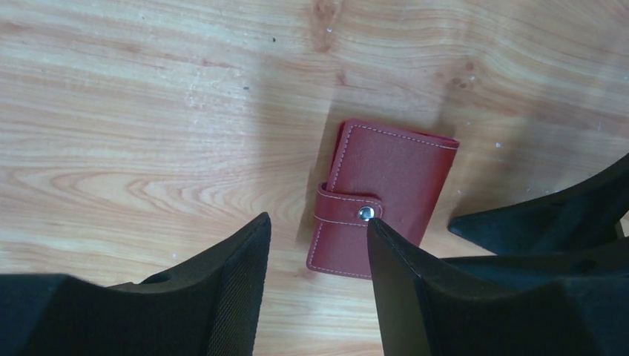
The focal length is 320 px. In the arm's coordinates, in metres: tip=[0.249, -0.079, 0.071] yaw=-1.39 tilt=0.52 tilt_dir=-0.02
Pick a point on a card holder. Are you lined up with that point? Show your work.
Card holder: at (392, 162)
Where the gripper would land: (309, 174)
Gap right in the image ≈ 0.047 m
Gap up in the image ≈ 0.015 m
Image right, in the arm's axes = (cos(yaw), sin(yaw)) = (cos(-1.39), sin(-1.39)) = (0.180, -0.984)
Image up, in the arm's axes = (-sin(yaw), cos(yaw)) = (0.984, 0.180)
Move = gap right · image right + gap up · image up = 0.047 · (0.180, -0.984) + 0.015 · (0.984, 0.180) = (0.023, -0.044) m
New position = tip + move = (0.249, -0.079) + (0.023, -0.044) = (0.272, -0.123) m
Length of the move = √(0.023² + (-0.044)²) = 0.050 m
Lined up (within 0.02 m)? 0.050 ≥ 0.02, so no
